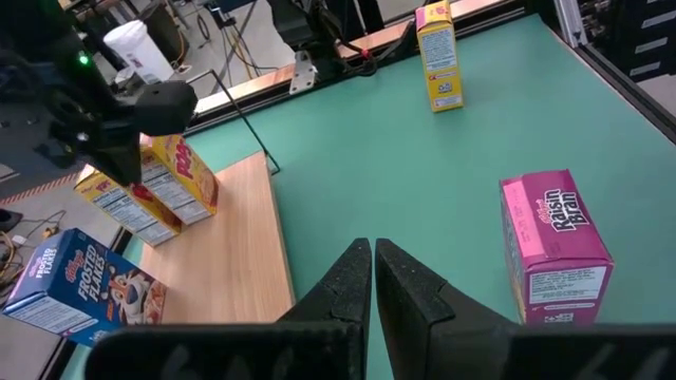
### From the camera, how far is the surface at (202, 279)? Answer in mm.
Close to 379mm.

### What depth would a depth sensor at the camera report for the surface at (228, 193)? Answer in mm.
466mm, roughly.

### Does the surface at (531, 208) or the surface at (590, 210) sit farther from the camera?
Looks like the surface at (590, 210).

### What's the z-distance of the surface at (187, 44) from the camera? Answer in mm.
It's 4333mm away.

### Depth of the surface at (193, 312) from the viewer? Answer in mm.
351mm.

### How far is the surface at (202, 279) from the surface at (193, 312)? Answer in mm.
approx 40mm

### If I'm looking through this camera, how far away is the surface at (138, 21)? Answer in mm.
Around 3689mm.

